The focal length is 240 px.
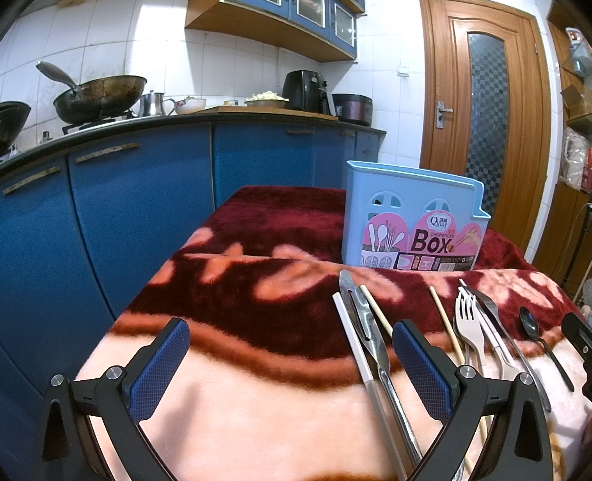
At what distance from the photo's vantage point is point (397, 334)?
0.102 m

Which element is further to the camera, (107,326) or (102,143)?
(107,326)

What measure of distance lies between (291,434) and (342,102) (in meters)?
1.509

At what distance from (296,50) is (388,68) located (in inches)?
23.81

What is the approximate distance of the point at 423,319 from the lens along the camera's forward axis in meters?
0.178

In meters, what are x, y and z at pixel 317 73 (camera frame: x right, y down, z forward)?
(0.117, -0.884, 1.052)

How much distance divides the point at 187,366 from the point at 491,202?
1.633 metres

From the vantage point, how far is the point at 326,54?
1245 millimetres

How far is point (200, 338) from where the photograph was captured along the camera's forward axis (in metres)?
0.157

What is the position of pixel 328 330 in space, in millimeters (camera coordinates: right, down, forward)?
(24, 67, 172)

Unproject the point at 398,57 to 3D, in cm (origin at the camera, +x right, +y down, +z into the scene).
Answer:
(66.4, -119.8, 112.9)

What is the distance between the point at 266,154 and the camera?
74.6 centimetres

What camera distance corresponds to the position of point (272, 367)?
0.460 feet

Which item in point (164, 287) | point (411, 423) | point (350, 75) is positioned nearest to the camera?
point (411, 423)

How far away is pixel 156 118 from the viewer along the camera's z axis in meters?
0.421

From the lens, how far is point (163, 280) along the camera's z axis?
0.708 ft

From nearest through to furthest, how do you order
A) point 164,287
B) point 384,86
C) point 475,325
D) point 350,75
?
point 475,325
point 164,287
point 384,86
point 350,75

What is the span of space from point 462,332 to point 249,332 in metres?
0.173

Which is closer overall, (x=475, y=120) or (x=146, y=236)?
(x=146, y=236)

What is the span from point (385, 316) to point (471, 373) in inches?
4.94

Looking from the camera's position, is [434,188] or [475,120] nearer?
[434,188]

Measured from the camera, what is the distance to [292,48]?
1.175 m

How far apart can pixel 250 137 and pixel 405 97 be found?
1173 millimetres
